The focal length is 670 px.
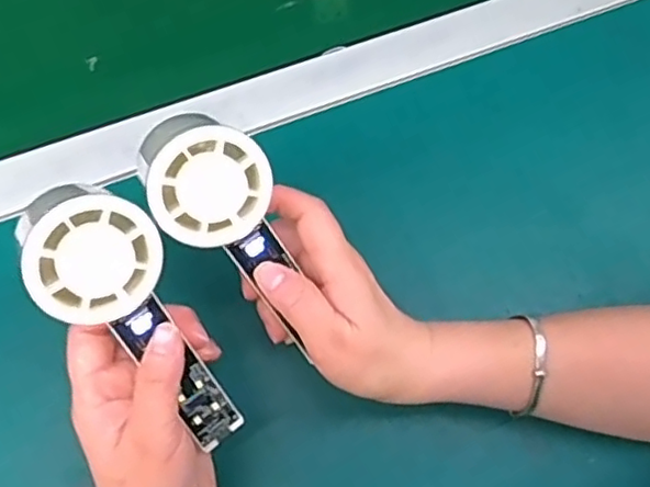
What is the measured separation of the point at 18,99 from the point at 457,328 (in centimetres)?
42.8

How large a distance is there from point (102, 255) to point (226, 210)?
59mm

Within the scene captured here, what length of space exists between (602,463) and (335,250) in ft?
0.719

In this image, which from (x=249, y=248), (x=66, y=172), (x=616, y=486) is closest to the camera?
(x=249, y=248)

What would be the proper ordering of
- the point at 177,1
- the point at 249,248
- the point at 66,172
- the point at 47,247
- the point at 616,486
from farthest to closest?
the point at 177,1 → the point at 66,172 → the point at 616,486 → the point at 249,248 → the point at 47,247

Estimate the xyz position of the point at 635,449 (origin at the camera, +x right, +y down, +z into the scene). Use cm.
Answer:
(19.0, 12.5, 40.9)

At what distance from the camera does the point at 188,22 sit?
1.933 ft

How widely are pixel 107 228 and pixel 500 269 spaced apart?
0.262m

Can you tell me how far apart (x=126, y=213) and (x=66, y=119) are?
0.336 m

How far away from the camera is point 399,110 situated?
19.48 inches

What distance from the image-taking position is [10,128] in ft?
1.913

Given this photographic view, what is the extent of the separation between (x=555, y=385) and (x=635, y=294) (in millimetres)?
118

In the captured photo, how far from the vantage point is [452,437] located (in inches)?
16.54

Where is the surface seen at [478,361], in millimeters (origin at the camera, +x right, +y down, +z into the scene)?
(85, 64, 370)

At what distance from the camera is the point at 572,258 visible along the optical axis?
0.447m

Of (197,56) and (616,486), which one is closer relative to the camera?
(616,486)

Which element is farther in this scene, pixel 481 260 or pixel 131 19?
pixel 131 19

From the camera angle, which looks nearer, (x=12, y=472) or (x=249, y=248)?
(x=249, y=248)

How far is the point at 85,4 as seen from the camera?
0.579 m

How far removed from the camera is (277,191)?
35.9 centimetres

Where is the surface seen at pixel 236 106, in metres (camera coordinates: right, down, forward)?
(-0.062, -0.099, 0.477)

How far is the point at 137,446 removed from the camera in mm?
325

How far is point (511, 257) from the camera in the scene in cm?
45.4
